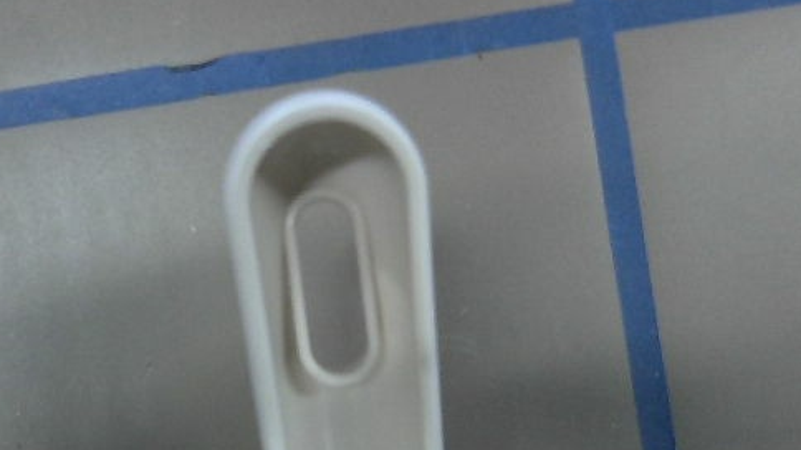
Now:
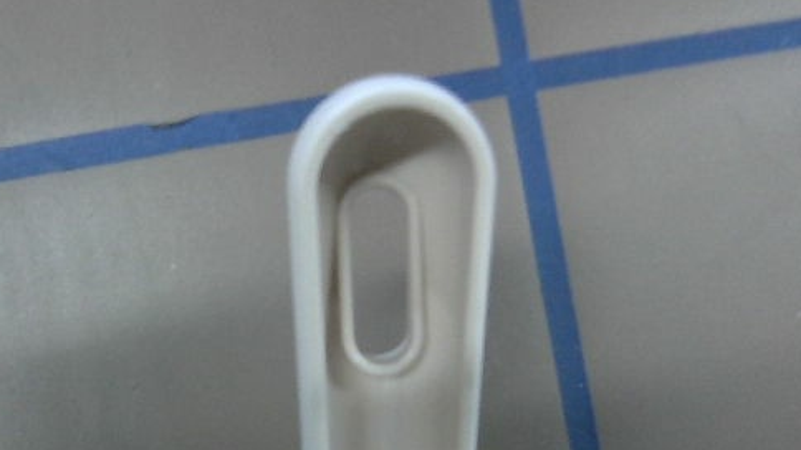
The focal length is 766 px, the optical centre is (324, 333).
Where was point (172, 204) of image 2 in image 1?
[193, 158]
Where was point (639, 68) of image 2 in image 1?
[736, 7]
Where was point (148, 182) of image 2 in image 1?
[165, 133]
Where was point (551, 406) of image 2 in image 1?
[620, 396]
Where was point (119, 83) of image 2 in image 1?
[135, 18]
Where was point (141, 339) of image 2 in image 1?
[156, 311]
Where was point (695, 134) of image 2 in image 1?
[799, 86]
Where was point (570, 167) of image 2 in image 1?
[650, 122]
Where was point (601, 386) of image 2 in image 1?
[678, 375]
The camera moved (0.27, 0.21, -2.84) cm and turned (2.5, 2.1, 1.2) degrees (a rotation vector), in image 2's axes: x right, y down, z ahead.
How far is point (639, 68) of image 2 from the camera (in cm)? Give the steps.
Same point in image 1: (736, 7)
Lens distortion: small
Without the rotation = (736, 7) rotated by (-2.5, -2.1, -1.2) degrees = (687, 43)
Parallax in x = 687 - 639 = 48 px
Pixels from centre = 687 - 324 = 363 px
Depth = (focal length × move right - pixels from centre × move ahead) / parallax = (766 × 0.27 - 363 × (-2.84)) / 48 = (206.82 - (-1030.92)) / 48 = 1237.74 / 48 = 25.8 cm
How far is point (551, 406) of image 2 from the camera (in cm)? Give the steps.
Same point in image 1: (620, 396)
Lens distortion: small
Without the rotation = (620, 396) rotated by (-2.5, -2.1, -1.2) degrees = (591, 423)
Parallax in x = 591 - 551 = 40 px
Pixels from centre = 591 - 324 = 267 px
Depth = (focal length × move right - pixels from centre × move ahead) / parallax = (766 × 0.27 - 267 × (-2.84)) / 40 = (206.82 - (-758.28)) / 40 = 965.1 / 40 = 24.1 cm
